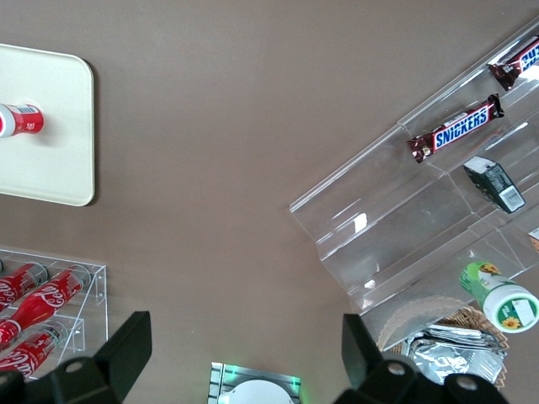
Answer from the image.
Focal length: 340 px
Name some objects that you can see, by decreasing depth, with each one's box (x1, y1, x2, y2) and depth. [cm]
- clear plastic display rack: [291, 17, 539, 348], 60.4 cm
- chocolate bar: [407, 93, 504, 162], 49.9 cm

